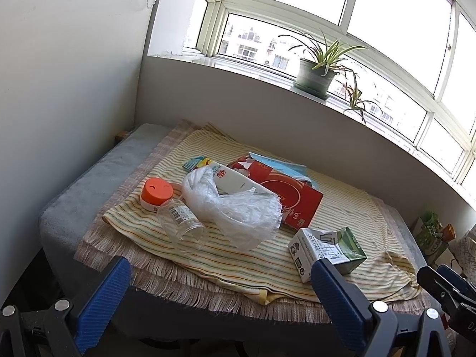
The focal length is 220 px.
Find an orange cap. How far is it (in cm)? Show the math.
Location: (157, 191)
Edges: (143, 187), (172, 196)
Size in pixels = √((172 − 143)² + (196 − 187)²) = 30 px
Physical size ≈ 4.3 cm
Distance from the camera = focal length × physical size ÷ size in pixels = 220 × 4.3 ÷ 30 = 31.5 cm
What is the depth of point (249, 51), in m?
1.061
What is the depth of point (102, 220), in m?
0.276
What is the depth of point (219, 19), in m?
0.917
